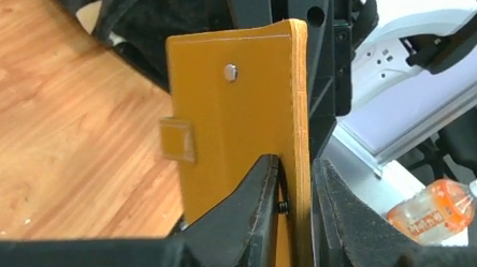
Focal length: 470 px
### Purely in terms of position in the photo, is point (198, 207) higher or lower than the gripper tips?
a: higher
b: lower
b

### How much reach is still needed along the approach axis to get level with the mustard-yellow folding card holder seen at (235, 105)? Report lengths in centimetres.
1.7 centimeters

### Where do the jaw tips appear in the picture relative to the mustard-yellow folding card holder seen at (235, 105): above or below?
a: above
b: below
b

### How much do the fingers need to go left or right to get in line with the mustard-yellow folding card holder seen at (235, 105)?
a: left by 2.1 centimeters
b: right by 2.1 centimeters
a

